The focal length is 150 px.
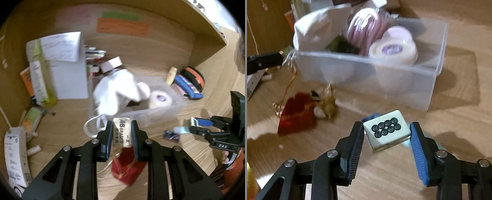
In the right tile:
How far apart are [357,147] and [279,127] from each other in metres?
0.19

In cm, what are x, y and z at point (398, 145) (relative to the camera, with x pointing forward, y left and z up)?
(16.6, -3.4, -5.4)

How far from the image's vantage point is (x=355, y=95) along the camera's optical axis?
23.7cm

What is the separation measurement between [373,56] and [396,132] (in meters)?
0.11

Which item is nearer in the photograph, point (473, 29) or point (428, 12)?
point (473, 29)

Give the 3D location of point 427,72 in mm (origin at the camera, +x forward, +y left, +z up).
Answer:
(136, -58, 28)

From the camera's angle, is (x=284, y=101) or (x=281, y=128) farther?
(x=284, y=101)

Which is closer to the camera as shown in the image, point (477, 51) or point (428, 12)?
point (477, 51)

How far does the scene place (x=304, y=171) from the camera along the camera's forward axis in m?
0.07

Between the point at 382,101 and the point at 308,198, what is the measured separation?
17.2 centimetres

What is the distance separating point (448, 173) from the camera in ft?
0.19

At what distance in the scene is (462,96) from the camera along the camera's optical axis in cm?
19.2

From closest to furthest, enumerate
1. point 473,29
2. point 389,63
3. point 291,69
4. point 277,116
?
point 389,63 < point 277,116 < point 473,29 < point 291,69

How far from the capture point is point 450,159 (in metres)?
0.07

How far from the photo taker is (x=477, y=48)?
26.5 centimetres

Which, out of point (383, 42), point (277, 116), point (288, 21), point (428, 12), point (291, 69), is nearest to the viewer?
point (383, 42)

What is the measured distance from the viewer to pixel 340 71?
21.4cm

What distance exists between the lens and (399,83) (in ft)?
0.56

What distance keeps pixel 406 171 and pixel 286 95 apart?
271 millimetres

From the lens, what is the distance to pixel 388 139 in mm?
108

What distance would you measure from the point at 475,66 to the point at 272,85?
479 mm

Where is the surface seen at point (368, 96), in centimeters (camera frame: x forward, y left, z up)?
(22.9, 0.1, 0.5)

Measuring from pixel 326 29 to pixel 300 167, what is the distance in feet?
0.66
